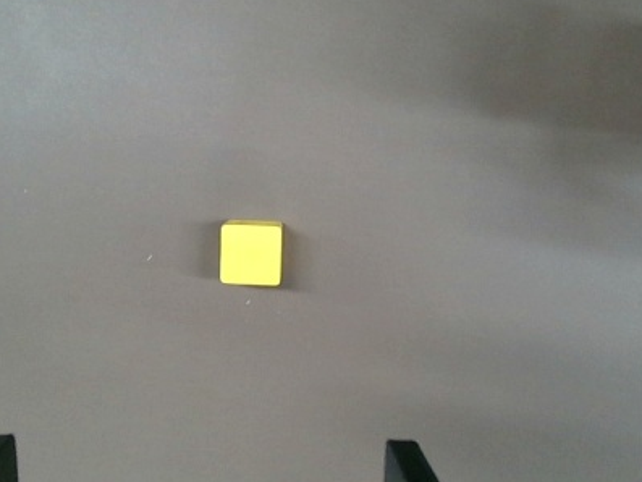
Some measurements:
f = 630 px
Question: At what distance from the camera does the point at (495,96) appear, in centimeters? Digits only.
Answer: 55.4

Question: At what distance from the camera does the point at (380,47) appear, in centimeters? Digits only.
Answer: 54.6

Question: At what distance from the camera does the point at (5,34) appear, in centimeters? Digits only.
Answer: 53.2

Question: At what distance from the camera does the point at (304,279) appear, in centimeters? Digits only.
Answer: 57.0

Question: At what distance from the camera does the point at (186,403) appear, in centimeters? Digits only.
Answer: 58.1

